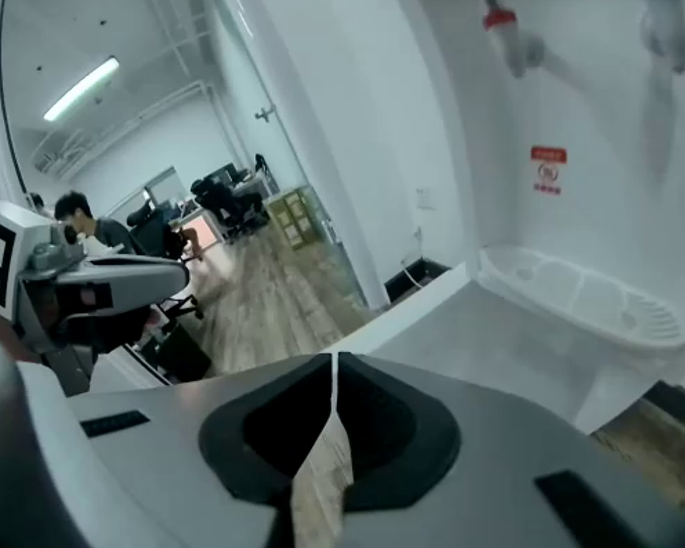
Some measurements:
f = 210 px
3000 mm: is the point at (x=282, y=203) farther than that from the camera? No
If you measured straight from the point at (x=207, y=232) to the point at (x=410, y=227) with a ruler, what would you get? Estimated: 417.6 cm.
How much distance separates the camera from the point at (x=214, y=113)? Approximately 287.8 cm.
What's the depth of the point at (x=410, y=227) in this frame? 79.1 cm.
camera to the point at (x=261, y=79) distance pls The point at (x=261, y=79) sits about 44.5 cm away.
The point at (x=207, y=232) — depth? The point at (x=207, y=232) sits about 367.2 cm away.
